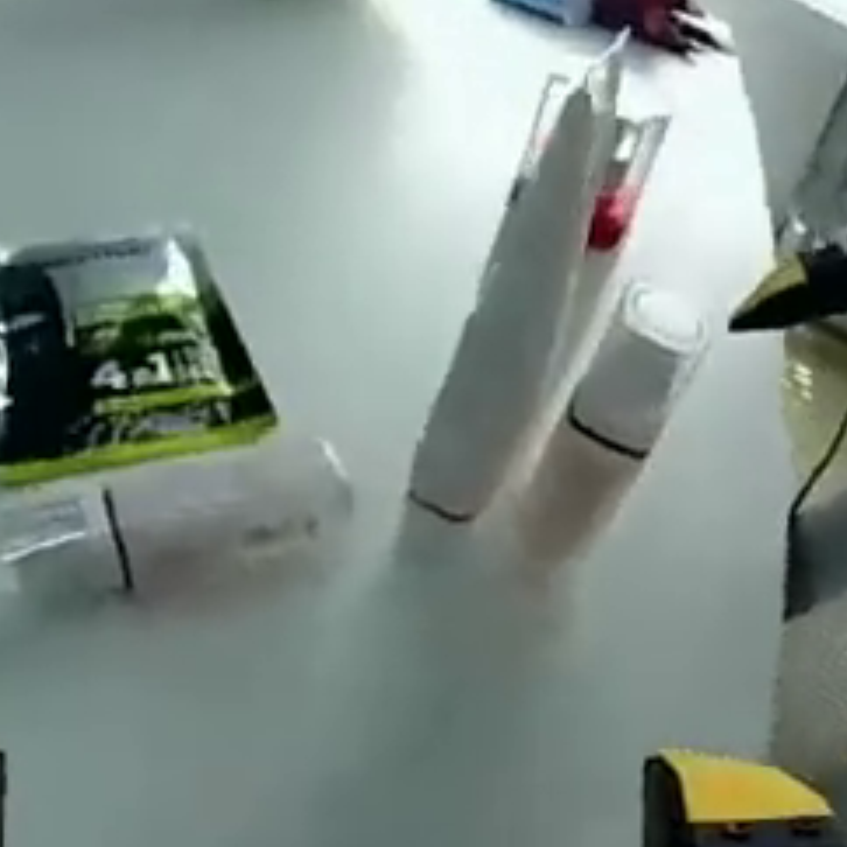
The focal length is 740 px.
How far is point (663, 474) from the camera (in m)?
0.318
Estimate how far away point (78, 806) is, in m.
0.192
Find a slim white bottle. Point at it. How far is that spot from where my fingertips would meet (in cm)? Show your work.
Where the fingertips would meet: at (307, 715), depth ~ 12.4 cm
Slim white bottle: at (491, 397), depth ~ 20.6 cm
Forward = object depth - fingertip depth = 20.6 - 12.4 = 8.2 cm
Right of the fingertips ~ 5.0 cm
Down from the fingertips ~ -6.0 cm
Distance = sqrt(forward**2 + right**2 + down**2) = sqrt(8.2**2 + 5.0**2 + (-6.0)**2) = 11.3 cm
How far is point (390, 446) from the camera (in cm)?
30.7
